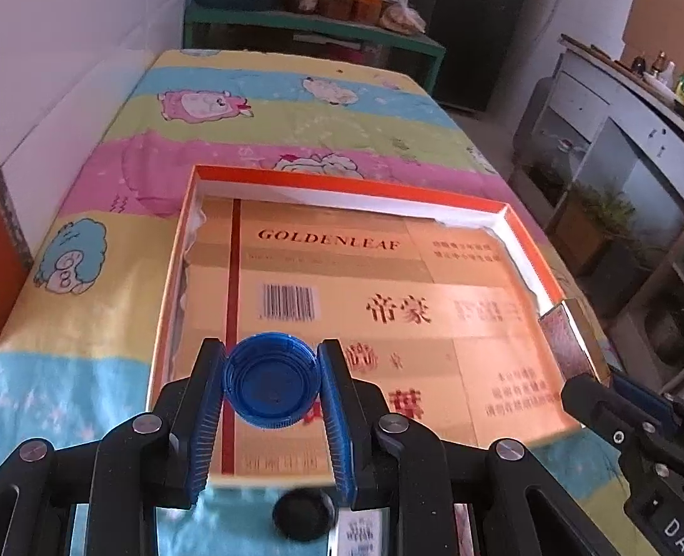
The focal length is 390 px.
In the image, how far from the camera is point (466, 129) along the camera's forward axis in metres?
2.020

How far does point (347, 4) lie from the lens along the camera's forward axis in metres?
0.959

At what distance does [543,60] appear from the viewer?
1.791 m

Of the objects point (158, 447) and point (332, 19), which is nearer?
point (158, 447)

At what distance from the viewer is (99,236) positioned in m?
0.238

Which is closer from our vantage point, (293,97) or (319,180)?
(319,180)

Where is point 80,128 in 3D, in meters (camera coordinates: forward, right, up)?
(0.280, -0.240, 0.139)

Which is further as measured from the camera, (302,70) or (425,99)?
(425,99)

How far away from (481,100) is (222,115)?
2262mm

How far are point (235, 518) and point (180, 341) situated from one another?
103 millimetres

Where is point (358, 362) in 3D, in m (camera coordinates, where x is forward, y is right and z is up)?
(0.229, 0.011, -0.050)

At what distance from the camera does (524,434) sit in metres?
0.225

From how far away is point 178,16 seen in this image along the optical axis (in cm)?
71.6

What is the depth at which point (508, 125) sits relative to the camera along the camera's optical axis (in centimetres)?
216.4

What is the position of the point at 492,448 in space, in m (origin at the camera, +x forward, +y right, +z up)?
(0.075, 0.034, -0.037)

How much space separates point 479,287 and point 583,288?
4.091 feet

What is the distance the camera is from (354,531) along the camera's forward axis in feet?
0.511

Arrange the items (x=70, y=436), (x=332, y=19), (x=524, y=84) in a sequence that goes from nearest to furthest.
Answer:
(x=70, y=436)
(x=332, y=19)
(x=524, y=84)

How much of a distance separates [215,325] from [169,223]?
0.103m

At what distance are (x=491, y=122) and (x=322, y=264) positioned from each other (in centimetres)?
242.4

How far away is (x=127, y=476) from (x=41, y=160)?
0.271 meters

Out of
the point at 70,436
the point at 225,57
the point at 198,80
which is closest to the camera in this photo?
the point at 70,436

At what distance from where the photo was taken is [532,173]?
1527mm
